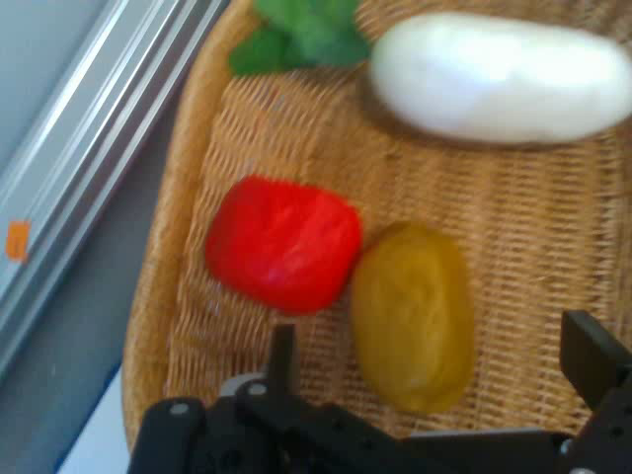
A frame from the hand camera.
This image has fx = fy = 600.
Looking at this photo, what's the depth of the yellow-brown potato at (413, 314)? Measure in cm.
I'd estimate 25.7 cm.

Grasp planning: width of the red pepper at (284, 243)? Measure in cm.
Best guess: 7.1 cm.

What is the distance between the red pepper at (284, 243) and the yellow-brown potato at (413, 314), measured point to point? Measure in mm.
Close to 66 mm.

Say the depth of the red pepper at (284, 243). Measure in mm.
275 mm.

